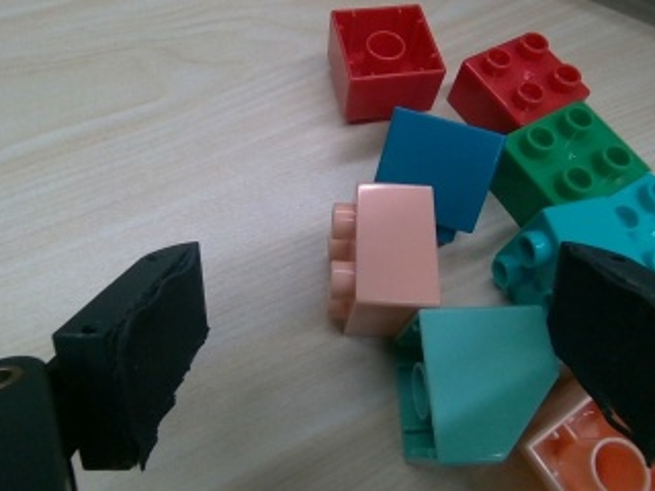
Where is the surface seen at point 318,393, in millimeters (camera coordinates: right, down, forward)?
(-2, 40, 120)

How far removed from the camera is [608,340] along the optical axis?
7.4 centimetres

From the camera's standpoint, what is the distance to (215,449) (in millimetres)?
113

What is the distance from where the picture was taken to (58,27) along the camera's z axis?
0.559 feet

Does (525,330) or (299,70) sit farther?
(299,70)

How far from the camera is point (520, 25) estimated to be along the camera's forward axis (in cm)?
18.4

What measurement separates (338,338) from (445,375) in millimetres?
37

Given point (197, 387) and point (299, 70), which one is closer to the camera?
point (197, 387)

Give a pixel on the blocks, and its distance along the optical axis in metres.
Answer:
(385, 254), 0.103 metres

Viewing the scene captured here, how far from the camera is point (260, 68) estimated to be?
0.547 feet

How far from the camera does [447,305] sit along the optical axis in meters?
0.131

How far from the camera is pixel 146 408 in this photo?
0.229 ft

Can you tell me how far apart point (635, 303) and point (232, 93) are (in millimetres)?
140

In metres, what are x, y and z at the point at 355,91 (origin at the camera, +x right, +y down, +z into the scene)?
(0.009, -0.049, 0.141)

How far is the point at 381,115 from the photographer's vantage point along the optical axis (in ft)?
0.508

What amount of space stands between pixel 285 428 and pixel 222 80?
4.78 inches

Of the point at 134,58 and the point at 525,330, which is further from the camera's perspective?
the point at 134,58
